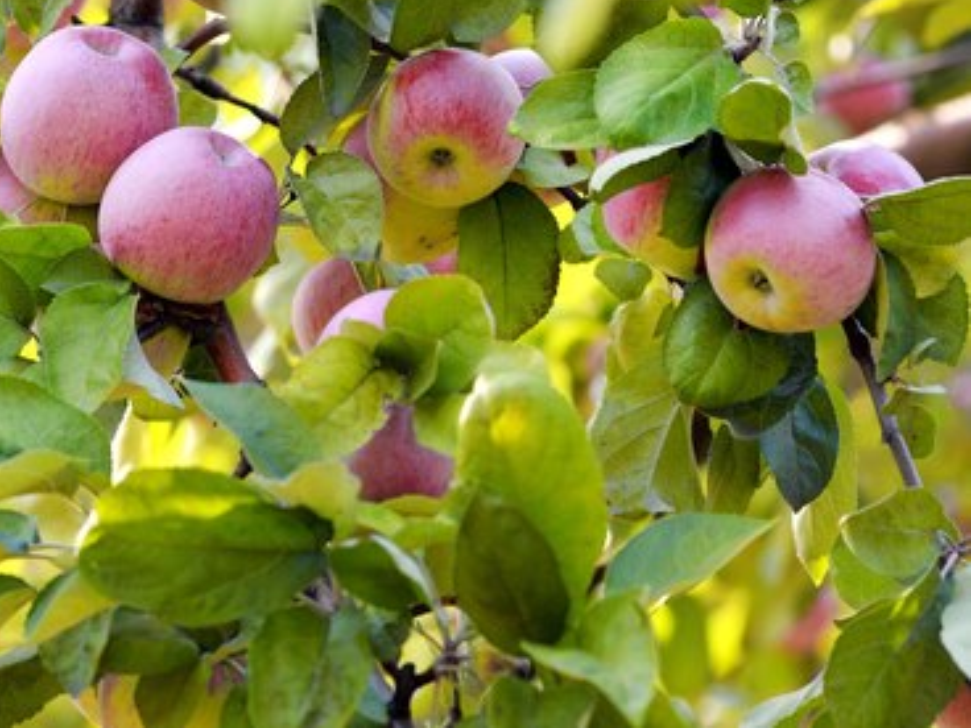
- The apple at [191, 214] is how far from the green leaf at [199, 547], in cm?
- approx 19.7 cm
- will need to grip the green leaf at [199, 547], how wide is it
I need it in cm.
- Maybe 5.2 cm.
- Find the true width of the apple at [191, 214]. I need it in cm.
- Roughly 7.2 cm.
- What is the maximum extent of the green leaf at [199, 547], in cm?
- around 8.0 cm
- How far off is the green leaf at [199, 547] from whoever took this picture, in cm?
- Around 110.2 cm.
